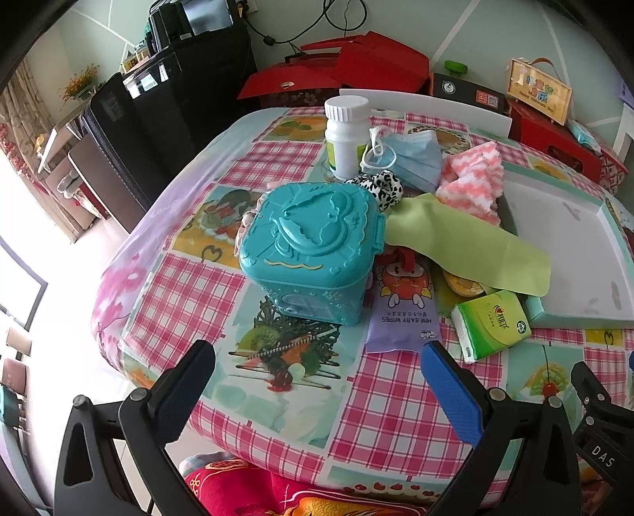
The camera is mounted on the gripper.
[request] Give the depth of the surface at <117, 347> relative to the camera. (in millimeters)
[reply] 207 millimetres.
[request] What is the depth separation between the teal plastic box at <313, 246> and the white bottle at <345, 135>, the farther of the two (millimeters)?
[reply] 105 millimetres.
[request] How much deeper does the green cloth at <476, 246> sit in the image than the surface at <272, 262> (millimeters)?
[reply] 42 millimetres.
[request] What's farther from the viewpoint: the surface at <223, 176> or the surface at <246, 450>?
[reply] The surface at <223, 176>.
